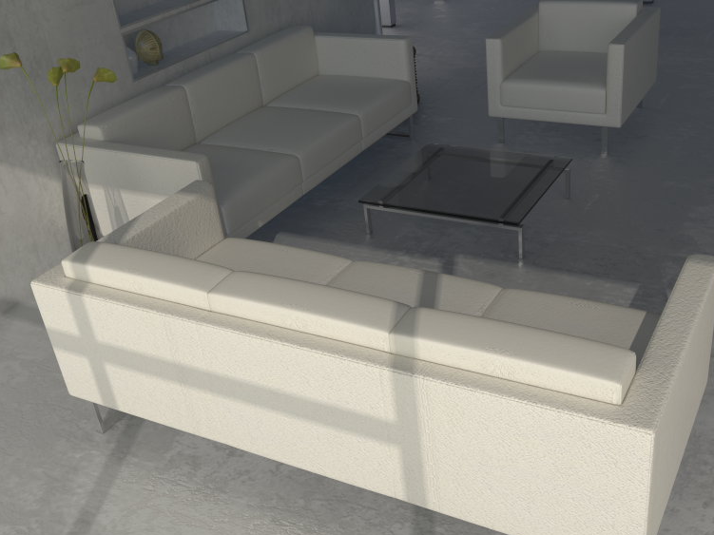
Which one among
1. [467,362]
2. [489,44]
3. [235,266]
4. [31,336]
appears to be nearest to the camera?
[467,362]

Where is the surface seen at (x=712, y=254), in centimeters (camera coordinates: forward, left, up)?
(344, -148, 6)

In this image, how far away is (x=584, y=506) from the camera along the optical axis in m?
1.91

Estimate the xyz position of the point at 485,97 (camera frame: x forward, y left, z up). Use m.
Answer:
(5.49, -0.84, 1.11)

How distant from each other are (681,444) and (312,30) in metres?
3.50

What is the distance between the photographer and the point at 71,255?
2620 mm

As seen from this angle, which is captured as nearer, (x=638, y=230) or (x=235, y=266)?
(x=235, y=266)

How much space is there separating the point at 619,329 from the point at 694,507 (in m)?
0.53

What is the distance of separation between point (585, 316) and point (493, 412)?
70 cm

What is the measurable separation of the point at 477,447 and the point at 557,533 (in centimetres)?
29

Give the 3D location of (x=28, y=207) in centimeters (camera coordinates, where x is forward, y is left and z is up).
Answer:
(372, 142, 26)

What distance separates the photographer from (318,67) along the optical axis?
5.04m

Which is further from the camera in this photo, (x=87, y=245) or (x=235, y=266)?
(x=235, y=266)

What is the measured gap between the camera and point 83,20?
3.81m

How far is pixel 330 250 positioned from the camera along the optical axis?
3.86 meters

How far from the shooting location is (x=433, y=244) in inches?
149

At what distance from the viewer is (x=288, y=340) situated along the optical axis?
2.17m

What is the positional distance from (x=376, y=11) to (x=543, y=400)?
3.94 metres

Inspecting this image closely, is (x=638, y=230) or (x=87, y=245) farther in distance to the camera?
(x=638, y=230)

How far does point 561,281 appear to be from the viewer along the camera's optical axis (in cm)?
339

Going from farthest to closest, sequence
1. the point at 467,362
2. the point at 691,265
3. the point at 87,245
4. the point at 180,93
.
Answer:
the point at 180,93 > the point at 87,245 > the point at 691,265 > the point at 467,362

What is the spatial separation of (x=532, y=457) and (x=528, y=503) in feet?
0.49

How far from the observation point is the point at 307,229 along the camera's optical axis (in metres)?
4.08
